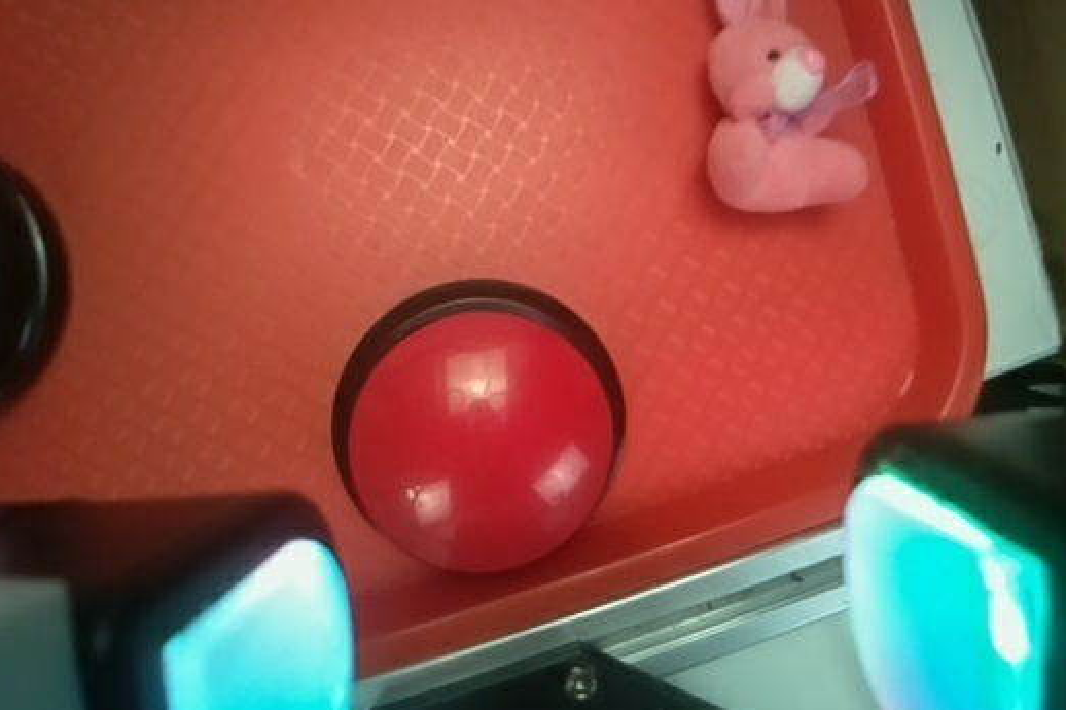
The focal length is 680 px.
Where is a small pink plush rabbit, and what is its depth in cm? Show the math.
Pixel: (770, 157)
Edge pixels: (711, 79), (875, 79)
Apparent size = 875 − 711 = 164 px
True size ≈ 5.0 cm
Depth = focal length × true size / apparent size = 680 × 5.0 / 164 = 20.7 cm
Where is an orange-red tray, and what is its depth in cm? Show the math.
Pixel: (336, 52)
Edge pixels: (64, 229), (964, 229)
Apparent size = 964 − 64 = 900 px
True size ≈ 29.1 cm
Depth = focal length × true size / apparent size = 680 × 29.1 / 900 = 22.0 cm
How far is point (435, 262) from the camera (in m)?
0.214
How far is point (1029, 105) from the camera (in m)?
0.255
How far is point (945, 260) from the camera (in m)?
0.233
